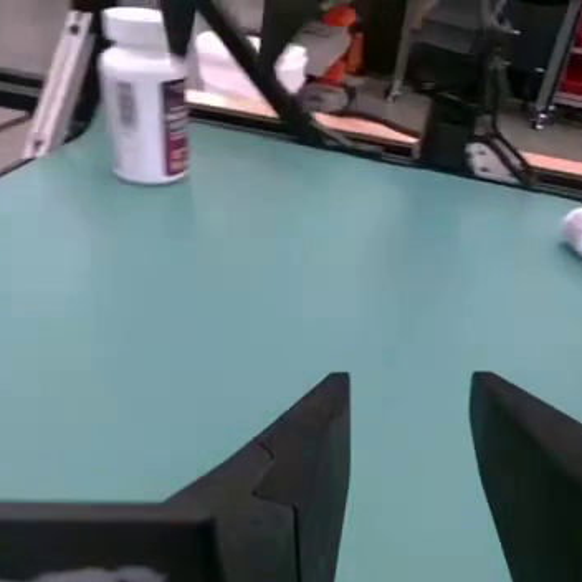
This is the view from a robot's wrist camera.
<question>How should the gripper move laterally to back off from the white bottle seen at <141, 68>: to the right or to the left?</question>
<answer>Right.</answer>
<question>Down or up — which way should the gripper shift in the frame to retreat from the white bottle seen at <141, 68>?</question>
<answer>Down.</answer>
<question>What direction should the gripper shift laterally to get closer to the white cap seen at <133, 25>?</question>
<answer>Left.</answer>
